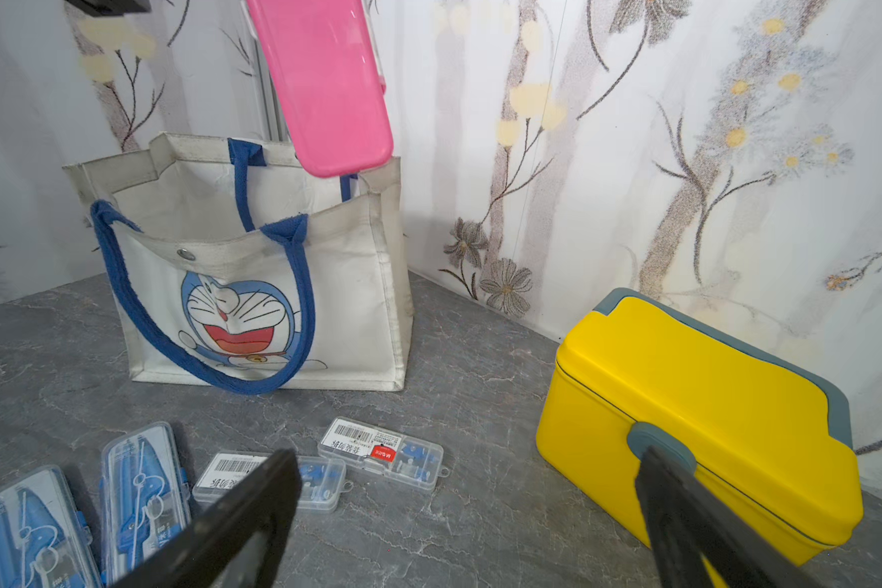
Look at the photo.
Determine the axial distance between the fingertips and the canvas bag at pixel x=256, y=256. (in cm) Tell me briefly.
About 18.9 cm.
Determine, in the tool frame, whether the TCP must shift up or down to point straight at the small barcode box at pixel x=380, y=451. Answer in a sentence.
The gripper should go down.
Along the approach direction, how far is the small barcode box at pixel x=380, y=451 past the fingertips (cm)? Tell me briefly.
17.3 cm ahead.
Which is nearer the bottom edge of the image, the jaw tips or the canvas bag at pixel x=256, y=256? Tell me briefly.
The jaw tips are closer to the bottom edge than the canvas bag at pixel x=256, y=256.
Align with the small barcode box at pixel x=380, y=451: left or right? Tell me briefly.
Looks like left.
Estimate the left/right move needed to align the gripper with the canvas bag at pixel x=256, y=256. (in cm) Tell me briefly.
16.9 cm to the left, more or less.
